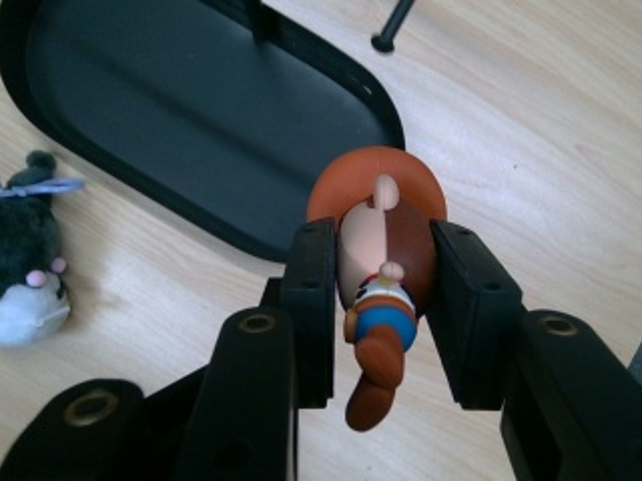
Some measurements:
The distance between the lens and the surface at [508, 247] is 32.7 cm.
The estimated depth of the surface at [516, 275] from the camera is 32.7 cm.
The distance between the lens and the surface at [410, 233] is 9.4 cm.
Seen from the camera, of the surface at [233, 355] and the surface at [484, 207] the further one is the surface at [484, 207].
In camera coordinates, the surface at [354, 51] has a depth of 32.7 cm.
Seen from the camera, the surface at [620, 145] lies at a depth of 32.7 cm.
